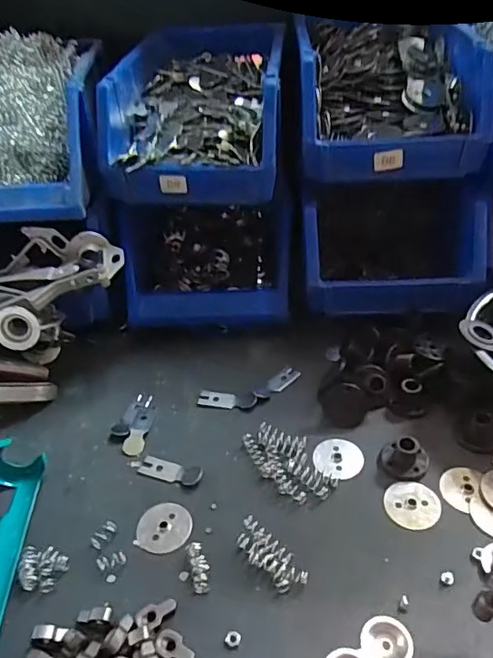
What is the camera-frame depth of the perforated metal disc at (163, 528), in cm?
44.7
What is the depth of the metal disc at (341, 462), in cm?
49.2
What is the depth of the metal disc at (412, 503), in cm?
44.8
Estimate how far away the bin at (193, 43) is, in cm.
68.5
